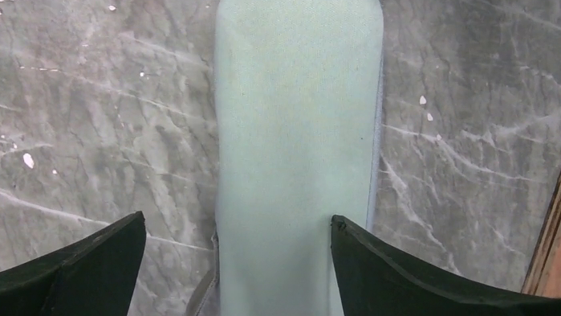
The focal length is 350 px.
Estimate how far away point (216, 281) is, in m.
0.215
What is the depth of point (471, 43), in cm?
19.2
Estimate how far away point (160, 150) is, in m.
0.199
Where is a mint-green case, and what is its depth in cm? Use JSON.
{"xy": [298, 35], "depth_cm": 13.3}
